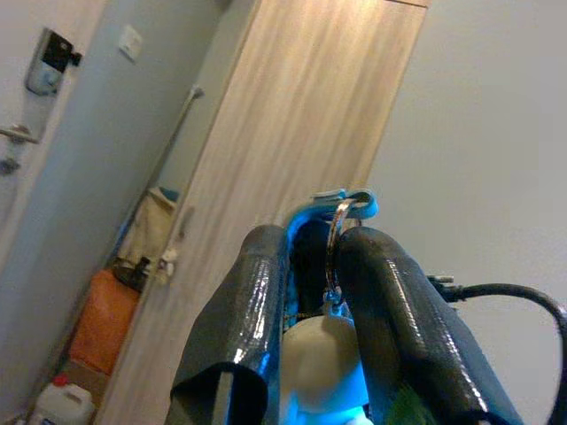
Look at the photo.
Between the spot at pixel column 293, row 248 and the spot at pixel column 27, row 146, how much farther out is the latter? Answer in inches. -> 31.9 inches
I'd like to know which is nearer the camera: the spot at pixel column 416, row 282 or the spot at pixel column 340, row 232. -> the spot at pixel column 416, row 282
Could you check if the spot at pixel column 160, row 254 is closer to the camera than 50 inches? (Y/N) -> Y
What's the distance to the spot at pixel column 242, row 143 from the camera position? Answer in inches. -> 39.4 inches
